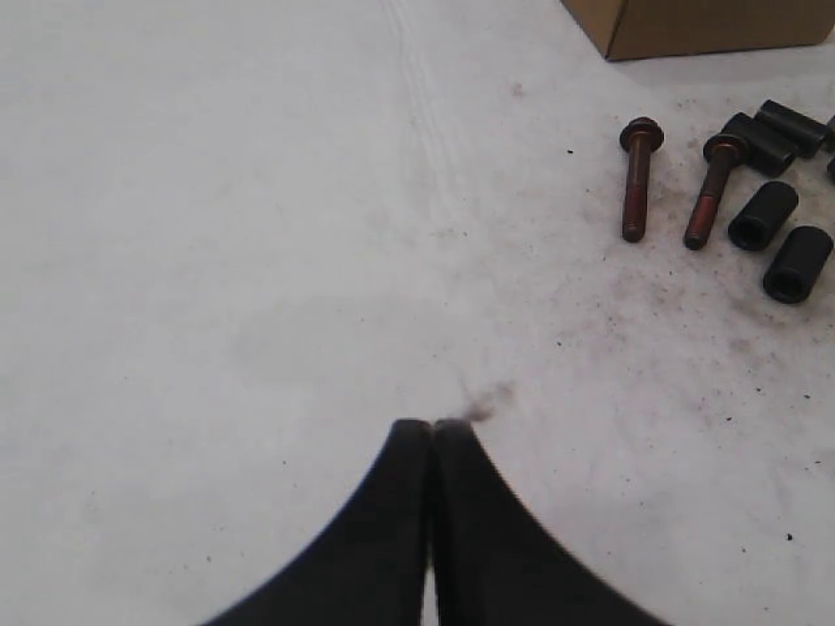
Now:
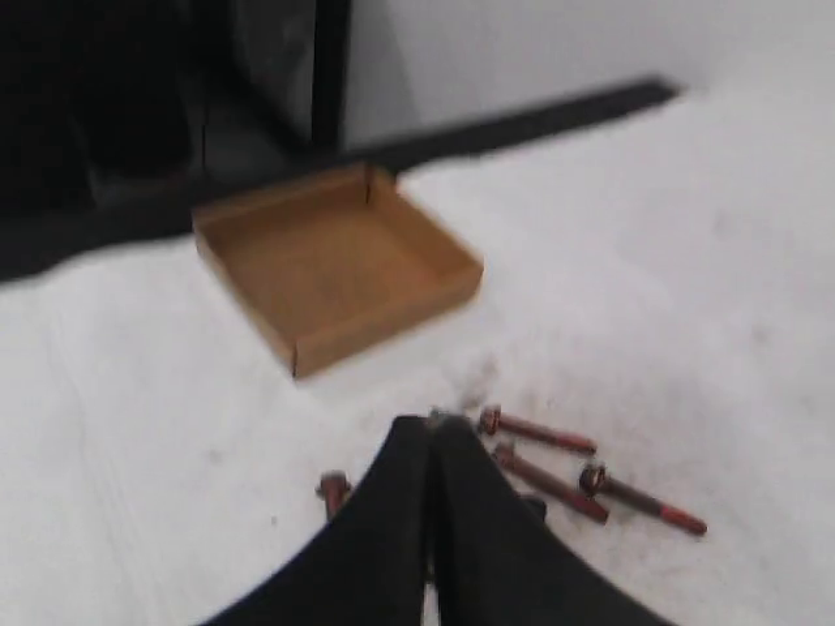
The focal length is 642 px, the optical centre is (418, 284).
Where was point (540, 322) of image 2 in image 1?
out of view
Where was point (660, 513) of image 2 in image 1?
out of view
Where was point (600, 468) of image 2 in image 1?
out of view
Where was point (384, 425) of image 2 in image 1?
[705, 113]
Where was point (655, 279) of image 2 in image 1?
out of view
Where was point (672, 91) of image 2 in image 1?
out of view
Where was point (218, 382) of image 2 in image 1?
[527, 45]
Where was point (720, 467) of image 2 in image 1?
out of view
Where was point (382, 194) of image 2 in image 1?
out of view
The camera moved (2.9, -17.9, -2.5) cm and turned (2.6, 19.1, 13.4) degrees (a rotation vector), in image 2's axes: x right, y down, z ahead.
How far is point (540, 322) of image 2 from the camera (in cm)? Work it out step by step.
In image 1: out of view, so can't triangulate
Depth: about 48.1 cm
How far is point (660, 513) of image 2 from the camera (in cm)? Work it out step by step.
In image 1: out of view, so can't triangulate
Depth: about 37.3 cm
